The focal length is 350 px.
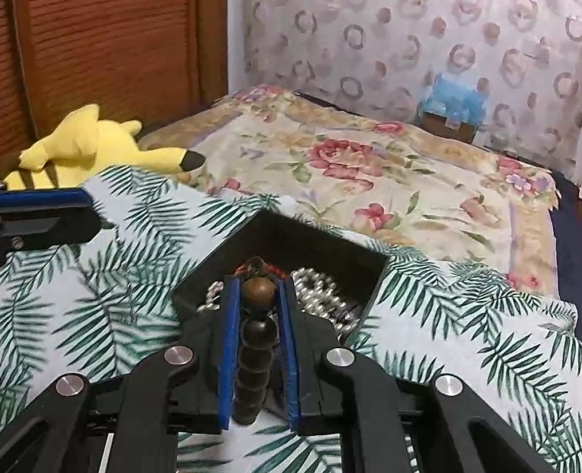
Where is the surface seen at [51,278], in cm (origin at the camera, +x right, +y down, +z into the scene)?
(-25.2, 5.1, 31.0)

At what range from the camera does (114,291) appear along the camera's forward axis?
1.017 feet

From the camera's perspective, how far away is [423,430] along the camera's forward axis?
0.229ft

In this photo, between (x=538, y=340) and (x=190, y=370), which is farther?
(x=538, y=340)

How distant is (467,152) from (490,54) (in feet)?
2.74

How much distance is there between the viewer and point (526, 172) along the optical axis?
1125 millimetres

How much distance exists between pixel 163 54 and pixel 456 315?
1247 millimetres

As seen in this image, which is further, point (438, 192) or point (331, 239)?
point (438, 192)

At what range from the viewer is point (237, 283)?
4.66 inches

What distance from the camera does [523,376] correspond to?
0.25 metres

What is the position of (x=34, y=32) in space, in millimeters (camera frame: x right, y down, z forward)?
(-674, -527, 628)

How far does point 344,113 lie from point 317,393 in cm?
146.7

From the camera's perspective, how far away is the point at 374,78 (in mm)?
1901

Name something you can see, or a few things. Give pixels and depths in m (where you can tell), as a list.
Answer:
- box [351, 253]: 0.302 m
- brown wooden bead bracelet [254, 341]

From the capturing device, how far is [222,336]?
0.299 feet

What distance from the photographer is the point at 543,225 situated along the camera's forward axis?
0.91 m

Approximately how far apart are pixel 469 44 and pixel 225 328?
204.7 cm

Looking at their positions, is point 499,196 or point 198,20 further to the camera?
point 198,20
